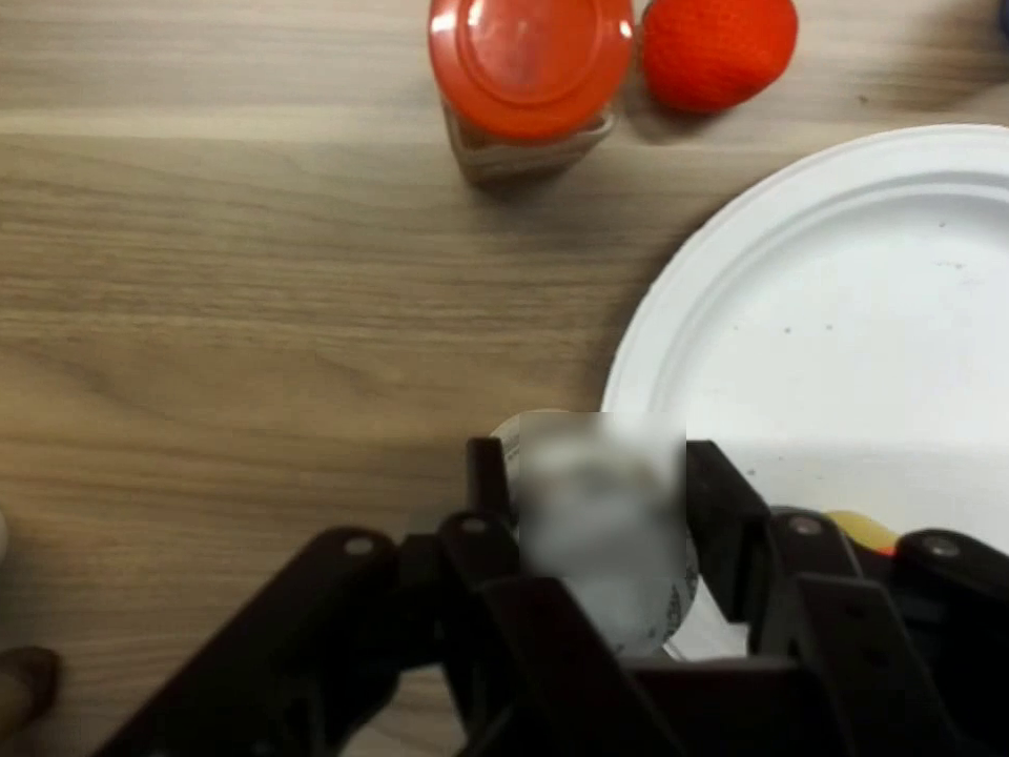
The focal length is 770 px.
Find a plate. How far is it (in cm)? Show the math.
Position in the image: (873, 338)
Endpoints: (860, 511), (976, 125)
Apparent span = √((976 - 860)² + (511 - 125)²) = 403 px
True span ≈ 13.6 cm
Depth = focal length × true span / apparent span = 770 × 13.6 / 403 = 26.0 cm
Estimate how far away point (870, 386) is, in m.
0.277
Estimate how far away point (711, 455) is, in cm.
15.5
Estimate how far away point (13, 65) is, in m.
0.273
